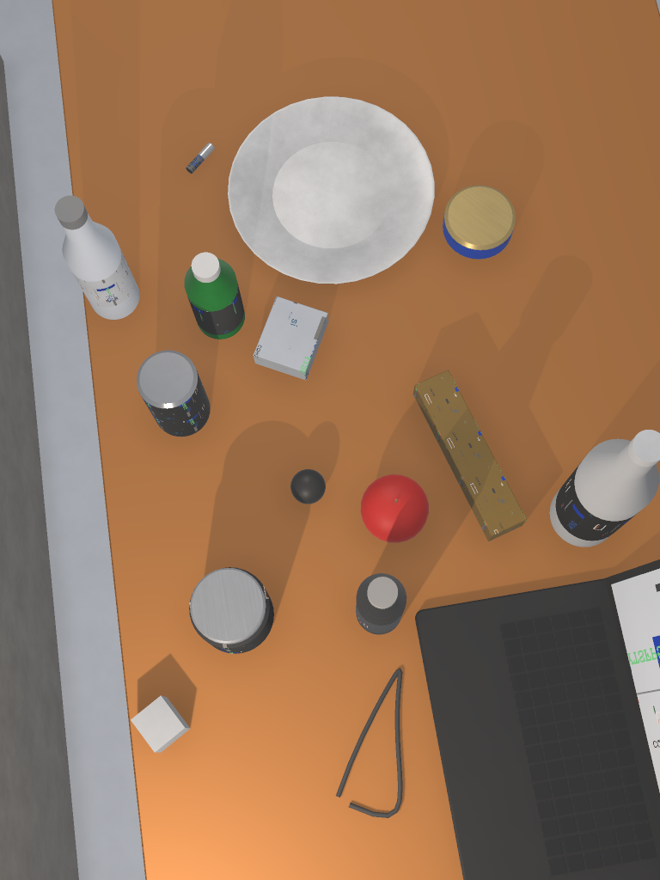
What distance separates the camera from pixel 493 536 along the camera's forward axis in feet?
4.161

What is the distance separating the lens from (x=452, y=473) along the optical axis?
131.3cm

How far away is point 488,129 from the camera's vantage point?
4.688 feet

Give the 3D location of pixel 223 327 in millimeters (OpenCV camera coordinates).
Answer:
(-125, -131, 1327)

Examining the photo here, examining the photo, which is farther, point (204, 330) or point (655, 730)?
point (204, 330)

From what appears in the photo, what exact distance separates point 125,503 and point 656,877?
702mm

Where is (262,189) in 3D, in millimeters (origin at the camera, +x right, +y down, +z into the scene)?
(-83, -309, 1404)

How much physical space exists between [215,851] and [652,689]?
0.493 m

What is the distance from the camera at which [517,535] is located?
50.88 inches

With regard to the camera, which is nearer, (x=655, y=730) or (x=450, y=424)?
(x=655, y=730)

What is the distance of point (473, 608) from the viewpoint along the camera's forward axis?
4.132 ft

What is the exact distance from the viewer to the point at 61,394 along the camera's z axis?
2254 millimetres

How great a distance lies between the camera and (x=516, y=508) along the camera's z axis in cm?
126.4

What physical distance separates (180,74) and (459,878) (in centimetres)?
101.9

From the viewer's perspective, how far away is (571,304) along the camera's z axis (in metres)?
1.365

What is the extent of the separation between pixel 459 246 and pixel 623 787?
0.639m
